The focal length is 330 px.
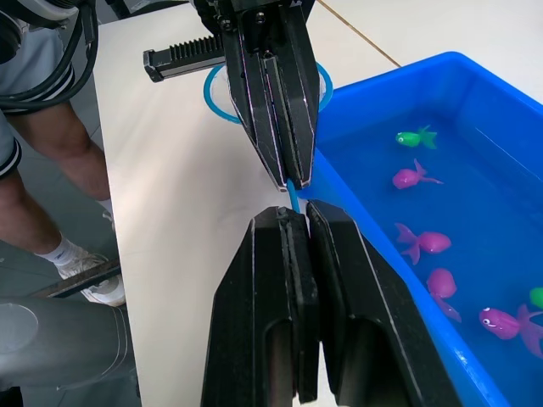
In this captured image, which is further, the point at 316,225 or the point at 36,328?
the point at 36,328

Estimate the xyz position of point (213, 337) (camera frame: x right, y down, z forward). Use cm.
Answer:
(-1.0, 2.4, 5.8)

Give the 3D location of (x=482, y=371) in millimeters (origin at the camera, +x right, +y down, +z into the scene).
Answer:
(99, 81, 155)

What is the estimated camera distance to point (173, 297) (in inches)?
10.62

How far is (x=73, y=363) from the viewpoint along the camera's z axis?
34.3cm

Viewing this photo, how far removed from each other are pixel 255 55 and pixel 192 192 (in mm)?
225

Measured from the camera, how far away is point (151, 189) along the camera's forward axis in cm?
35.0

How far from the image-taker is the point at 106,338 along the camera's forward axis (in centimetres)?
37.8

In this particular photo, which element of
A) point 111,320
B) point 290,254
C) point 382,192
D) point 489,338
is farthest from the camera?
point 111,320

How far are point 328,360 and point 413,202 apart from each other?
0.785 feet

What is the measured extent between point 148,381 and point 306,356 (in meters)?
0.218

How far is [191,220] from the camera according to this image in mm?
318

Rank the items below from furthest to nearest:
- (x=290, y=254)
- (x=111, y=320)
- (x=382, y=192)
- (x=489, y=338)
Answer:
(x=111, y=320), (x=382, y=192), (x=489, y=338), (x=290, y=254)

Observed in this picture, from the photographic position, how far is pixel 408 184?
0.286 m

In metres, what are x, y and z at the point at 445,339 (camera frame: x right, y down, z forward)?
(0.087, 0.070, 0.164)

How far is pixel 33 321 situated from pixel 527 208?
0.453 metres

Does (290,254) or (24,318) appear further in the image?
(24,318)

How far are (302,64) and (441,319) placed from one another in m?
0.142

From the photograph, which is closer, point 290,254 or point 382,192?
point 290,254

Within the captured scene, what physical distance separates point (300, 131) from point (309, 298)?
7.0cm

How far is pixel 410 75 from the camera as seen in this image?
0.960ft

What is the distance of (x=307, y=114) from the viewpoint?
0.120 m

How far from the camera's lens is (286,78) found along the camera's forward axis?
128mm
